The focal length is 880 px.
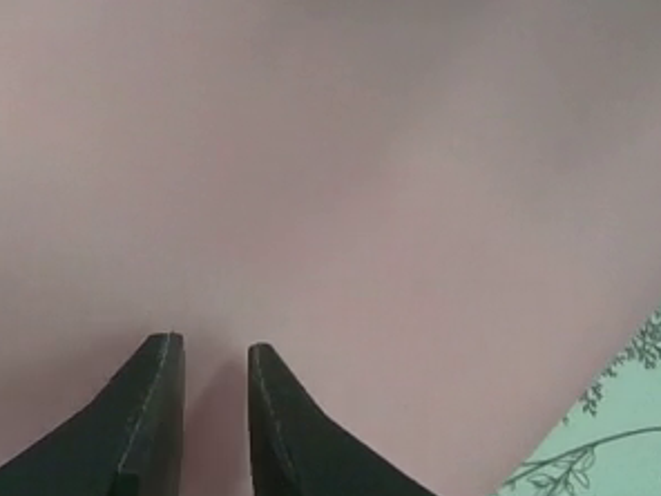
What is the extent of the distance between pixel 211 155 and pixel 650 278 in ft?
0.324

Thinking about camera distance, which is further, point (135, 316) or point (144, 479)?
point (135, 316)

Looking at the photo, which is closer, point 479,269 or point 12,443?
point 12,443

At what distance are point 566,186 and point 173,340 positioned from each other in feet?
0.297

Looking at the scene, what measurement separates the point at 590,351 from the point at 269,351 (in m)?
0.086

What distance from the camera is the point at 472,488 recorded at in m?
0.186

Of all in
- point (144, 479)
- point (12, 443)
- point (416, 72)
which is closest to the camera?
point (144, 479)

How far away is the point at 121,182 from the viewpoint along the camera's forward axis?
16.4cm

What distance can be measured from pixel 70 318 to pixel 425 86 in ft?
0.275

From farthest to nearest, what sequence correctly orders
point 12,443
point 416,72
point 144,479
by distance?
point 416,72, point 12,443, point 144,479

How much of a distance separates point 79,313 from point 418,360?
0.225 ft

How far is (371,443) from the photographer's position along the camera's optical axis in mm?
178

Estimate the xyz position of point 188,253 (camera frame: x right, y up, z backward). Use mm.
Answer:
(-28, -1, -167)

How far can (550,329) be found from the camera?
0.621ft

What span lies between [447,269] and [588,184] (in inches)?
1.38

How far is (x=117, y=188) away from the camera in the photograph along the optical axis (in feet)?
0.538

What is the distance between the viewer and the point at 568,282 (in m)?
0.190

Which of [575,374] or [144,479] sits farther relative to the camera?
[575,374]

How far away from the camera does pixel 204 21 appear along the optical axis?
169 mm

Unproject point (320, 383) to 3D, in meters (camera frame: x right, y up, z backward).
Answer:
(-0.002, -0.027, -0.175)

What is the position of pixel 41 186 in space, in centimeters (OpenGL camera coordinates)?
(-5.5, 1.2, -16.0)

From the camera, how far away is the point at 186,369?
0.168 metres

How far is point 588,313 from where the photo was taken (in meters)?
0.192
